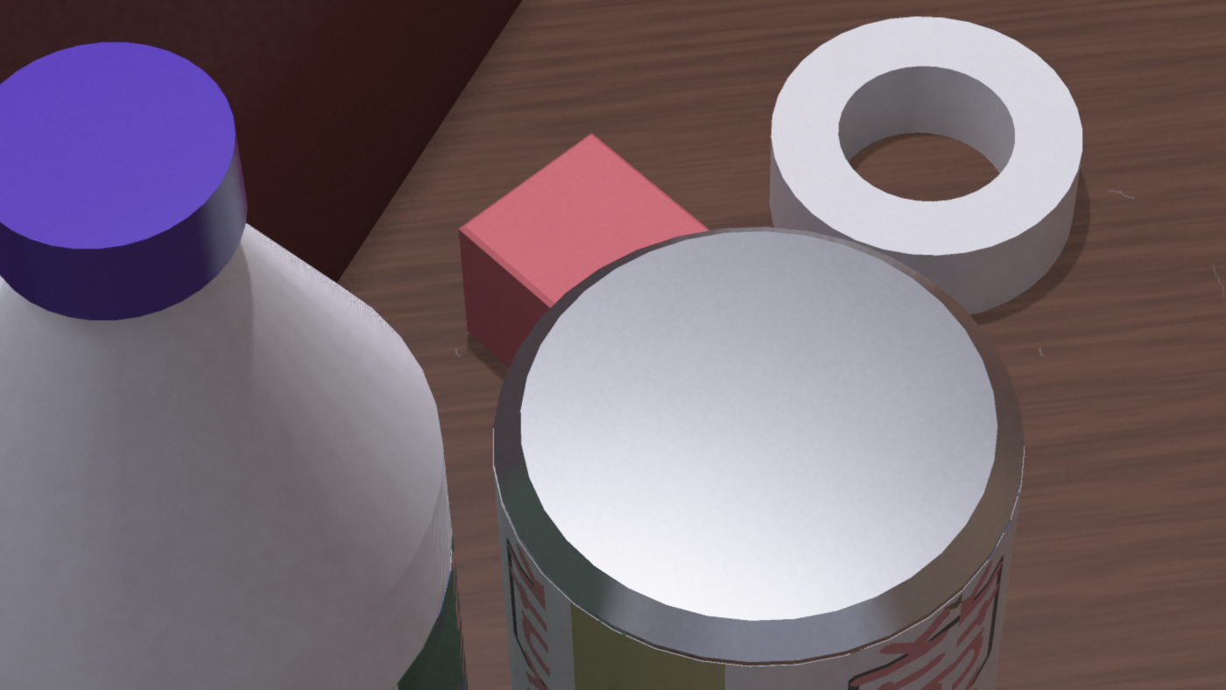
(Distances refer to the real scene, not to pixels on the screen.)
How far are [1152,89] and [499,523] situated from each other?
21.9 cm

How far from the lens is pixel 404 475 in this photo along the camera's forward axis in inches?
16.94

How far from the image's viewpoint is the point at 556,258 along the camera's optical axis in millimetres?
601

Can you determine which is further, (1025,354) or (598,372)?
(1025,354)

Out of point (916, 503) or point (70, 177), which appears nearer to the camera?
point (70, 177)

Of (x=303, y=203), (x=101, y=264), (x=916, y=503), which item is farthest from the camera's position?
(x=303, y=203)

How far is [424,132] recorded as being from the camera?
0.654 meters

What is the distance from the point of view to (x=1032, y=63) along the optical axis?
0.642m

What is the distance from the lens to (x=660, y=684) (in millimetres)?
475

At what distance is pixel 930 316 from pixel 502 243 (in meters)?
0.127

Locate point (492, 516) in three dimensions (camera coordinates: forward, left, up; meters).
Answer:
(0.607, 0.021, -0.030)

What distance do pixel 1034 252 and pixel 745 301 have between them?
5.62 inches

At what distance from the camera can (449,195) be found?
2.134 ft

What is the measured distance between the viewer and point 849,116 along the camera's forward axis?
642 mm

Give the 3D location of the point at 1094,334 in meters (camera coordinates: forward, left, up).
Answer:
(0.628, -0.086, 0.002)

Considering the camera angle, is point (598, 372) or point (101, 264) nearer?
point (101, 264)

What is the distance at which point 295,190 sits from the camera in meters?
0.604

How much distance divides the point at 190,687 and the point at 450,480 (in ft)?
0.640

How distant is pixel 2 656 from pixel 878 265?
144mm

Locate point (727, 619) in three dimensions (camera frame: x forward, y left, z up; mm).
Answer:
(465, -15, -36)

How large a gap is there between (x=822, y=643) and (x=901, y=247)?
0.163 metres

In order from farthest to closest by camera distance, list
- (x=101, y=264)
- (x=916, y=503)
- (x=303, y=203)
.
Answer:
(x=303, y=203) > (x=916, y=503) > (x=101, y=264)

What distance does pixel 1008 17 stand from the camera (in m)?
0.674
